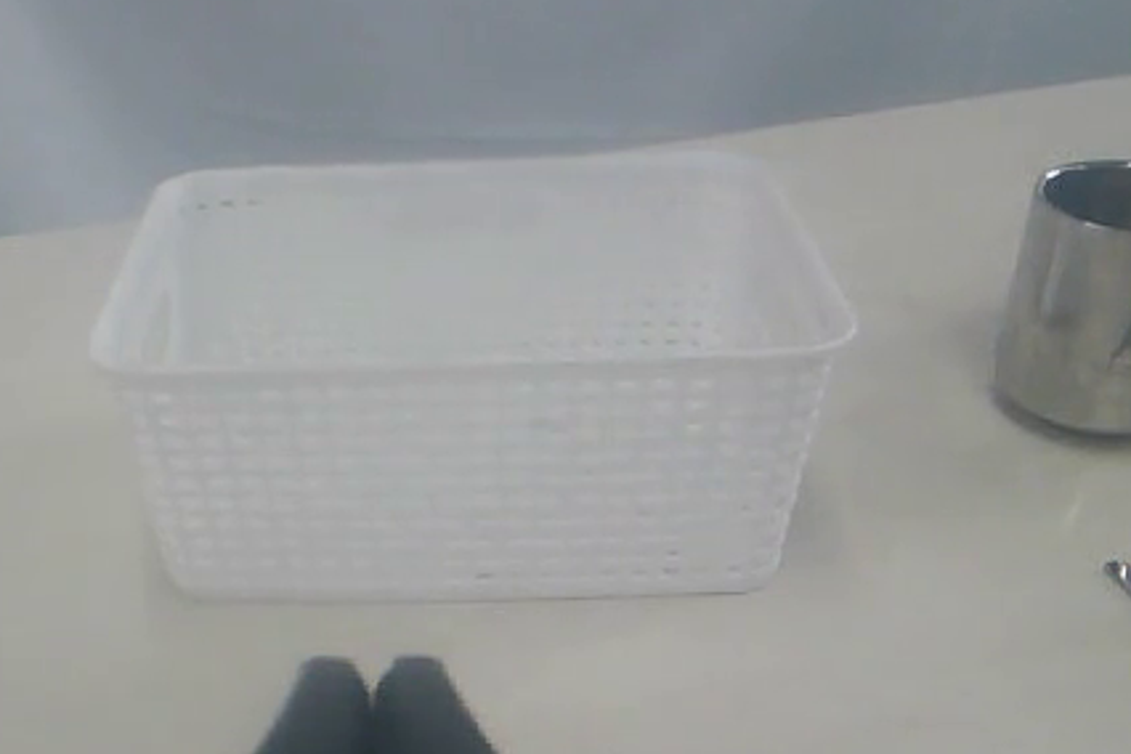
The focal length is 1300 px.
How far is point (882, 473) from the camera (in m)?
0.459
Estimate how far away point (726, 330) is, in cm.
49.2
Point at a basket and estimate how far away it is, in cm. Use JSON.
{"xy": [465, 380], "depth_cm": 36.3}
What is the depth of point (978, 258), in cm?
59.6
